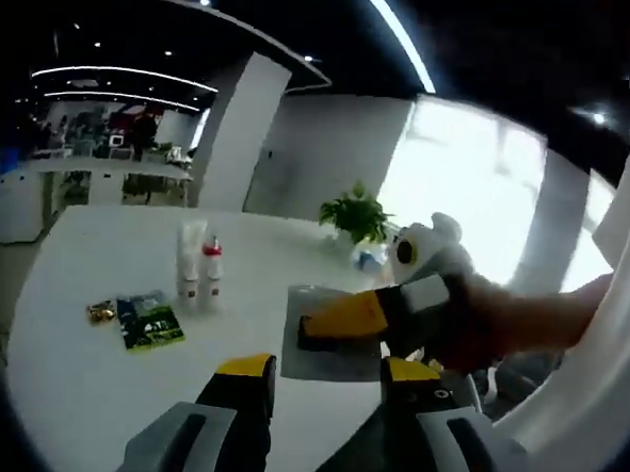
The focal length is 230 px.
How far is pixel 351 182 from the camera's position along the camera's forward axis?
8.902 ft

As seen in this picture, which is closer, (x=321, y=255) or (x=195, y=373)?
(x=195, y=373)

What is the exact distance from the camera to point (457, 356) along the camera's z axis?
0.15m

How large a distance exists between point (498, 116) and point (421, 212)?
158.5cm

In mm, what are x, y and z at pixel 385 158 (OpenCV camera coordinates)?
(818, -939, 2481)

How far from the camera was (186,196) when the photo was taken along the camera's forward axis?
7.375ft

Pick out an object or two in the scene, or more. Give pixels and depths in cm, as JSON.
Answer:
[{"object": "red cap", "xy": [212, 250], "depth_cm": 41.3}, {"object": "green packet", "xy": [152, 322], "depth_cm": 31.8}]

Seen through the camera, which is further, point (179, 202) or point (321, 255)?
point (179, 202)

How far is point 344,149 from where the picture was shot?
2778 millimetres

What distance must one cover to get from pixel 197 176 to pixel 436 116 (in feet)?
9.88

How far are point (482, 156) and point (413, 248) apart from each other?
2.51m

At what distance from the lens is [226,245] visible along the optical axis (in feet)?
2.58

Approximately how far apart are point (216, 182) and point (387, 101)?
2.40 m

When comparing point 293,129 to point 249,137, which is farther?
point 293,129

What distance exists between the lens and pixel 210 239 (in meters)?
0.41

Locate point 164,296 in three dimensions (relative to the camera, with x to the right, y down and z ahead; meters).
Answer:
(-0.332, 0.123, 0.401)

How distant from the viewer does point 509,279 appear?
1606mm

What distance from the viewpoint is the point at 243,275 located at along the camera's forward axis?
627mm
